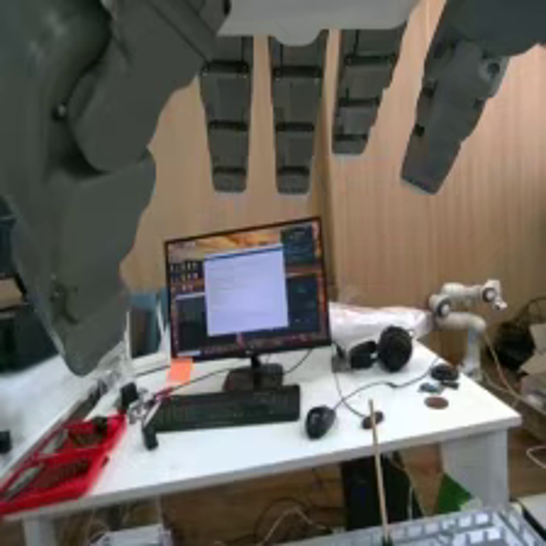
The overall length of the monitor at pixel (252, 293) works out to 521 mm.
